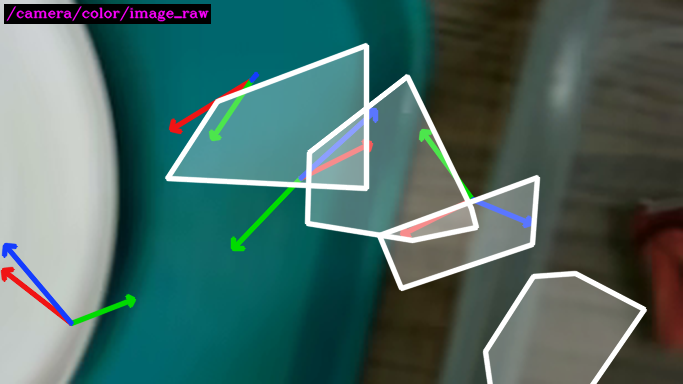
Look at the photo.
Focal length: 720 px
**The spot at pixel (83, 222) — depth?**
Roughly 7.1 in from the viewpoint.

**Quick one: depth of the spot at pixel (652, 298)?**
The depth is 7.2 in.

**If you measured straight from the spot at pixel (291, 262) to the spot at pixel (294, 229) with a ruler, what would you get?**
Estimated: 0.3 in.

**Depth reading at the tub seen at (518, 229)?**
7.3 in, roughly.

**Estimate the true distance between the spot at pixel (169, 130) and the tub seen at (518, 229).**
Looks like 3.6 in.

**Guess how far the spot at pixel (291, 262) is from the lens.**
7.3 in.

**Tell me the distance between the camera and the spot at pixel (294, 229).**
Its depth is about 7.3 in.

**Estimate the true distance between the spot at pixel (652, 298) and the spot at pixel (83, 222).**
roughly 5.5 in

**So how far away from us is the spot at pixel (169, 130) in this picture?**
7.4 in, roughly.

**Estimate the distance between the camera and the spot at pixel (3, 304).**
Looks like 7.2 in.

